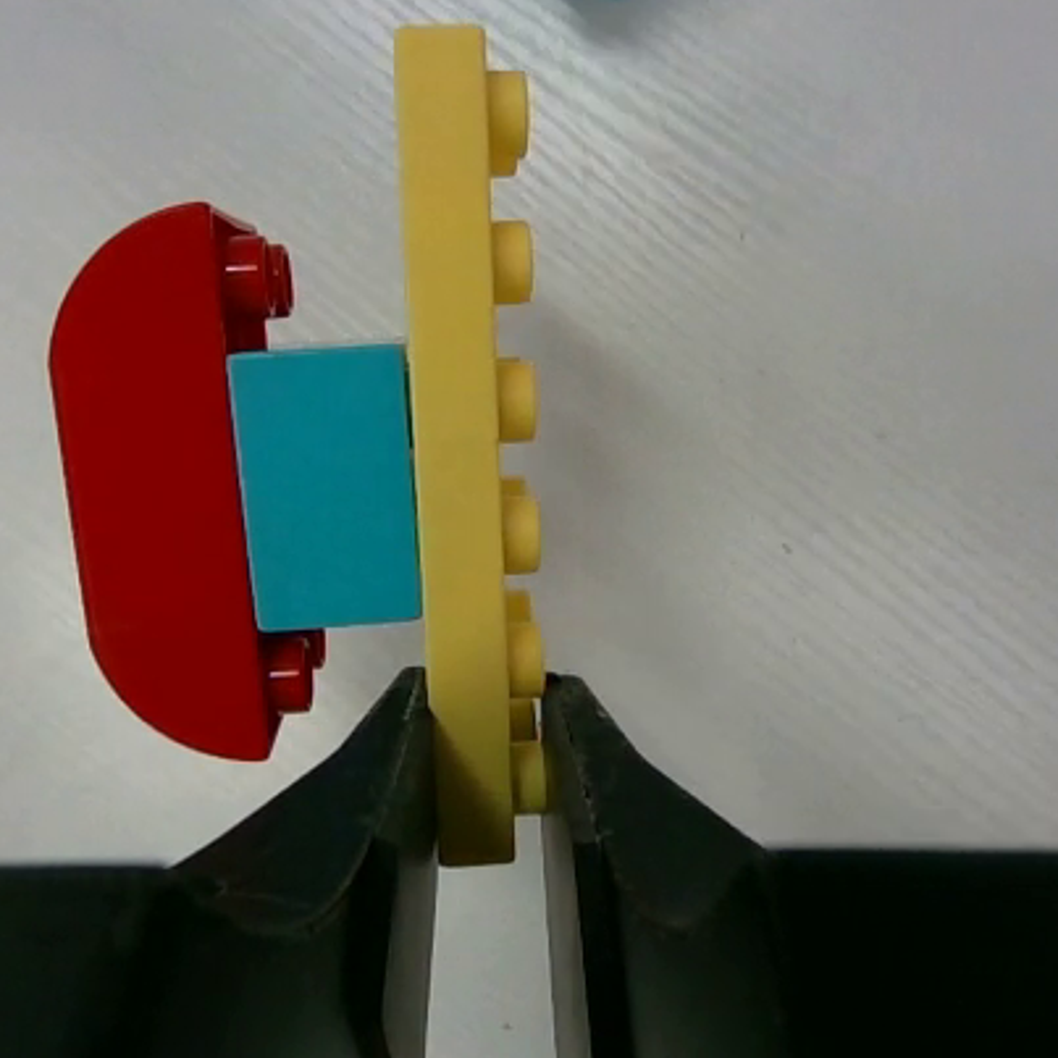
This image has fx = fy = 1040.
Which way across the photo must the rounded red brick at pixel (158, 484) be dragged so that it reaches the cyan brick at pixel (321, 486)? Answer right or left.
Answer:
right
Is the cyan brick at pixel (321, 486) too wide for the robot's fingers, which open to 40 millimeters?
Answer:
no
